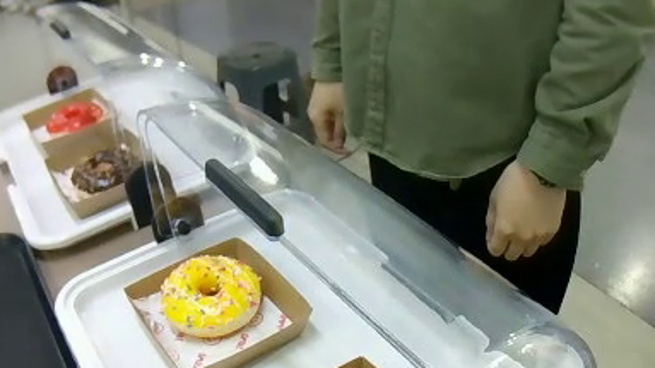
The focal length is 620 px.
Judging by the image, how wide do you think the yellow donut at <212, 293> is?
About 9.2 cm.
